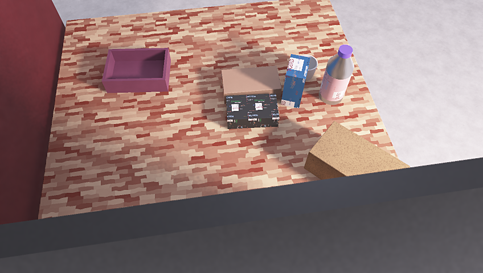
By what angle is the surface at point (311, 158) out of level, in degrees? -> 90
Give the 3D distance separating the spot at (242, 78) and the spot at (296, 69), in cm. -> 14.5
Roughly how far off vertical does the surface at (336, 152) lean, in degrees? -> 90
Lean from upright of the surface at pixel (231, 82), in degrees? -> 90
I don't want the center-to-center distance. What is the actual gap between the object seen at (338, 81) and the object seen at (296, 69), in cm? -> 4.0
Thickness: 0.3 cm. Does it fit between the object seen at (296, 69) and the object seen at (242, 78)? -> yes
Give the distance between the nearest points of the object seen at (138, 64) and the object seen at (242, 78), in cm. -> 13.8
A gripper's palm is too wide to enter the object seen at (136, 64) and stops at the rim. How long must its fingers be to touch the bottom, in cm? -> 3.8
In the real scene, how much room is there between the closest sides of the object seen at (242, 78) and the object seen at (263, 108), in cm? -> 0.5
